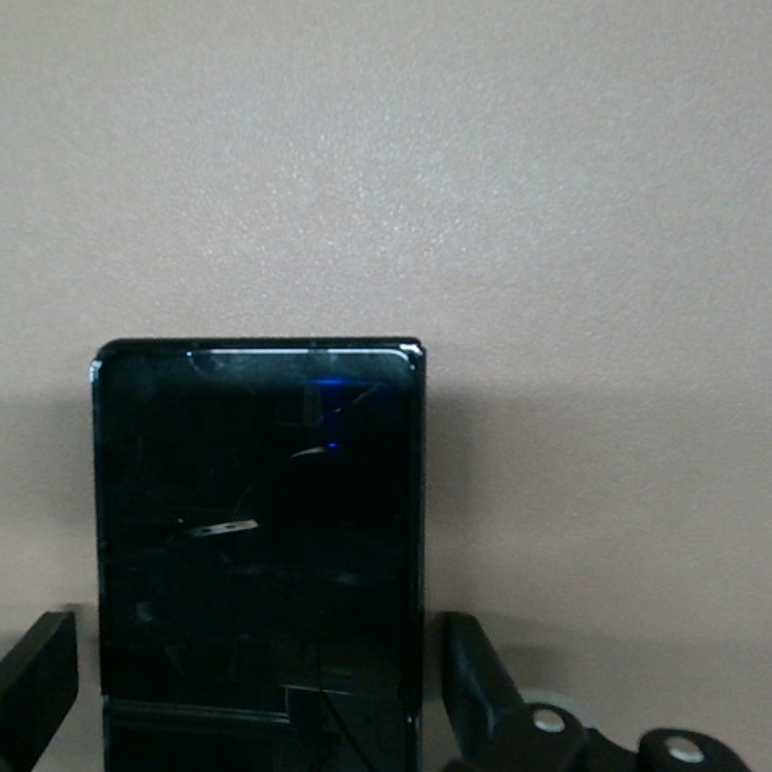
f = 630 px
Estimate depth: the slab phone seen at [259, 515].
Seen from the camera, the slab phone seen at [259, 515] lies at a depth of 13.1 centimetres.
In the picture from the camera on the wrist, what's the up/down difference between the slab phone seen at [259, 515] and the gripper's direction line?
The gripper-frame vertical offset from the gripper line to the slab phone seen at [259, 515] comes out to 3.9 centimetres up.
